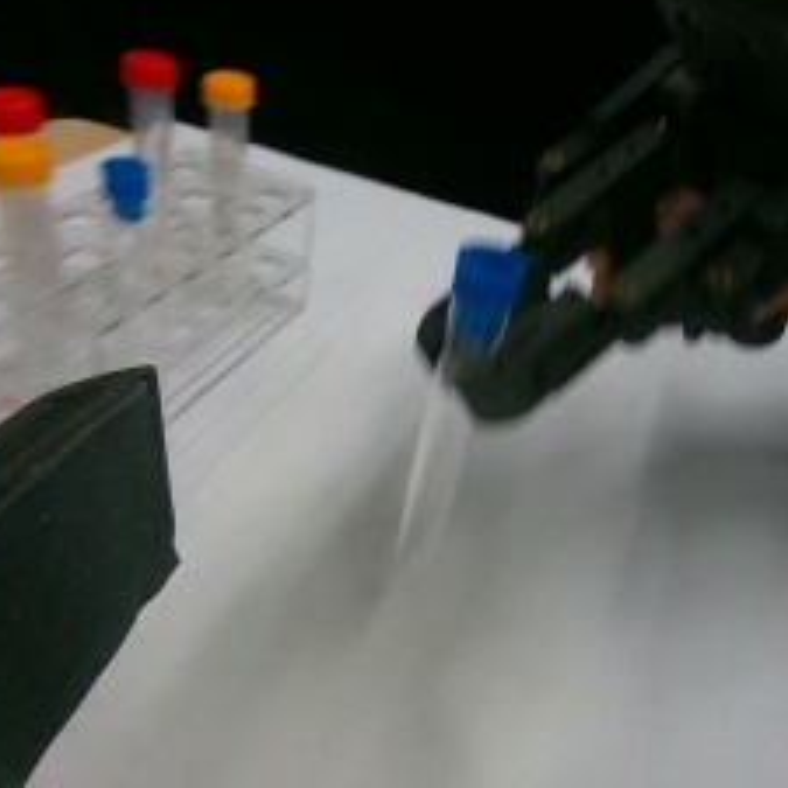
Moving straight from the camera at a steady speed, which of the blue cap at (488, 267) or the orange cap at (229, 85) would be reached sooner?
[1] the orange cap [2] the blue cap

[2]

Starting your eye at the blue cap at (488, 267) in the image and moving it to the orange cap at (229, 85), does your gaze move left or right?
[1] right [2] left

[2]

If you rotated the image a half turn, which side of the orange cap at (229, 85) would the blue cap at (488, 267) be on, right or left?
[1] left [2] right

[1]

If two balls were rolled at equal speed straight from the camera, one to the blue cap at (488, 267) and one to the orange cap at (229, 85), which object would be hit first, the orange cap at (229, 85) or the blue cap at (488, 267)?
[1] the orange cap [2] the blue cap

[2]

